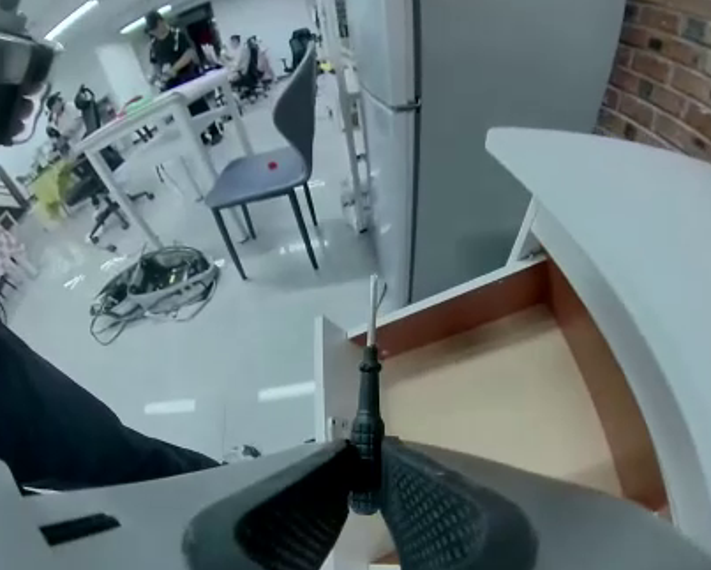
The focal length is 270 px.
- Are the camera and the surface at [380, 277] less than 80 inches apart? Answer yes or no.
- yes
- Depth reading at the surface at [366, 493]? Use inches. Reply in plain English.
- Seen from the camera, the surface at [366, 493] lies at a depth of 3.9 inches.
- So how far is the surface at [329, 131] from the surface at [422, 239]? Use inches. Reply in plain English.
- A string stretched from the surface at [329, 131] to the surface at [422, 239] would measure 80.6 inches.
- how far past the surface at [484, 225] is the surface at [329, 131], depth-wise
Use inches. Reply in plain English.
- The depth gap between the surface at [484, 225] and the farther surface at [329, 131] is 61.4 inches.
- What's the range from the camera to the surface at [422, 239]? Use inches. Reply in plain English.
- By my estimate, the surface at [422, 239] is 28.2 inches from the camera.
